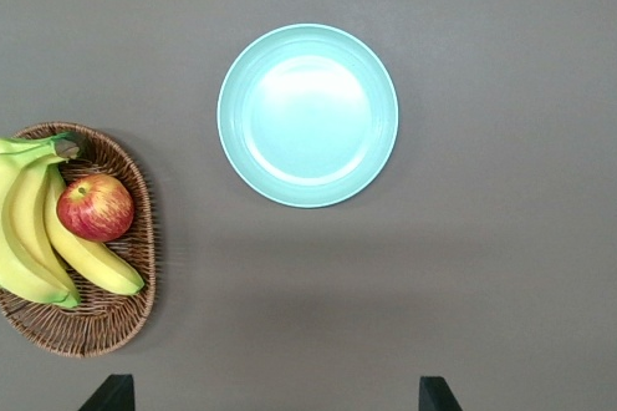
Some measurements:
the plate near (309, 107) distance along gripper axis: 38.9 cm
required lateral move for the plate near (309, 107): right
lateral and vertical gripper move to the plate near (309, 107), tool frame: 1.0 cm right, 13.6 cm up
